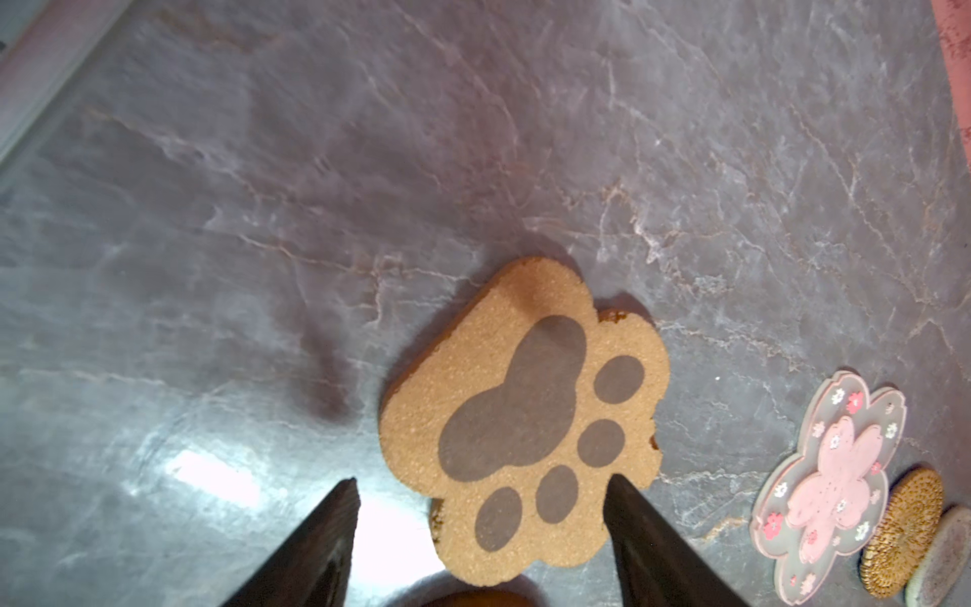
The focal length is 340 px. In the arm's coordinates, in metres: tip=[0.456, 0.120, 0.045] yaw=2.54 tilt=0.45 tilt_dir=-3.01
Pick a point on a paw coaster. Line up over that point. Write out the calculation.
Paw coaster: at (520, 420)
Where the gripper would land: (452, 444)
Gap right in the picture ≈ 0.027 m
Gap up in the picture ≈ 0.004 m
Picture right, in the arm's axes = (cos(yaw), sin(yaw)) = (cos(2.54), sin(2.54)) = (-0.824, 0.566)
Picture up, in the arm's axes = (-sin(yaw), cos(yaw)) = (-0.566, -0.824)
Move = gap right × picture right + gap up × picture up = 0.027 × (-0.824, 0.566) + 0.004 × (-0.566, -0.824) = (-0.025, 0.012) m
Target = tip + move = (0.456, 0.120) + (-0.025, 0.012) = (0.431, 0.132) m
Distance to move = √((-0.025)² + 0.012²) = 0.028 m
Already lined up (within 0.02 m)? 0.028 ≥ 0.02, so no
